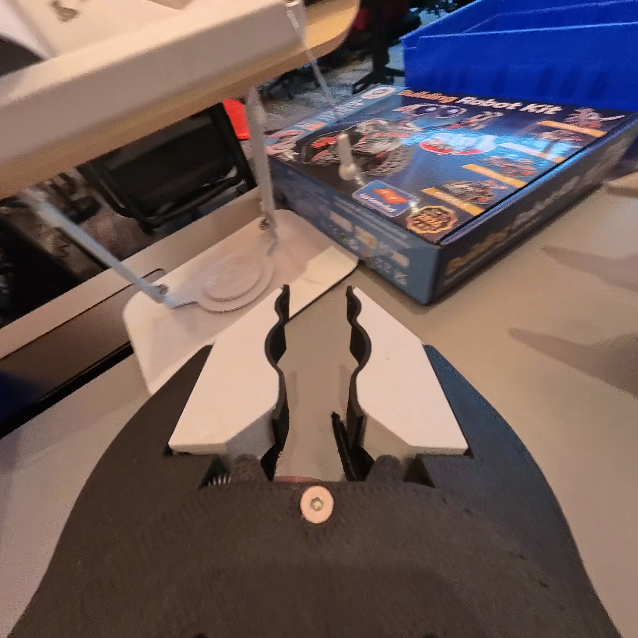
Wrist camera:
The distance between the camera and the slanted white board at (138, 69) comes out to 121 mm.
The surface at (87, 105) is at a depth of 119 mm.
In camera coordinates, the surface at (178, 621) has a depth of 37 mm.
